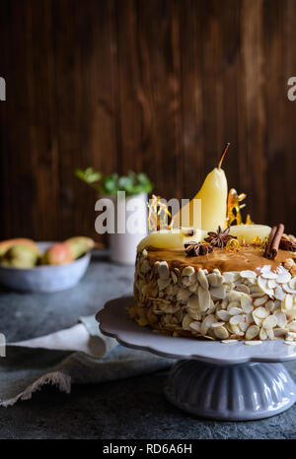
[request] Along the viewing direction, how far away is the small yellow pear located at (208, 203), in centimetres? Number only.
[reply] 79.6
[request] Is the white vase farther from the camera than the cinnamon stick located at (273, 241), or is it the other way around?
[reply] white vase
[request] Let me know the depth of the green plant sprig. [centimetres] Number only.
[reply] 134.5
